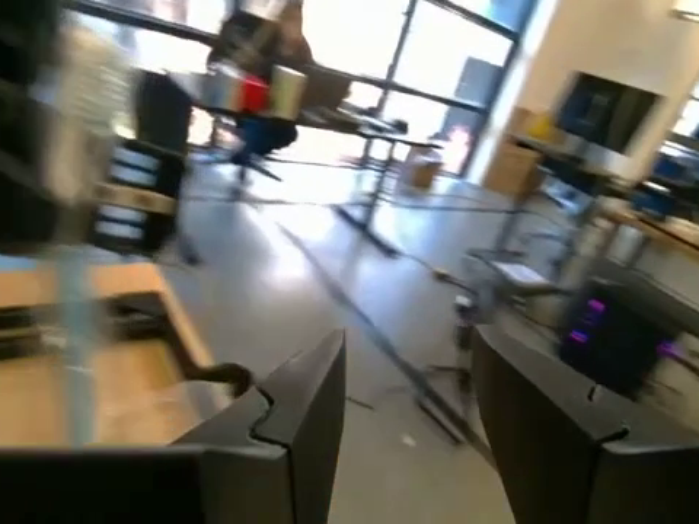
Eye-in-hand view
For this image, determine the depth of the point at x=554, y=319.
3.03 m

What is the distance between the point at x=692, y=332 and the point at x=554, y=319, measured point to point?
0.81 m

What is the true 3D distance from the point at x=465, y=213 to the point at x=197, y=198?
2.68 m

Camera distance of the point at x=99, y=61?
0.14 m

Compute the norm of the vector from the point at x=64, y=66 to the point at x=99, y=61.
0.01 m

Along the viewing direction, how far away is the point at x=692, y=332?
2.35 m

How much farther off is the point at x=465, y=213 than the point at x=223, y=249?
2.04 m

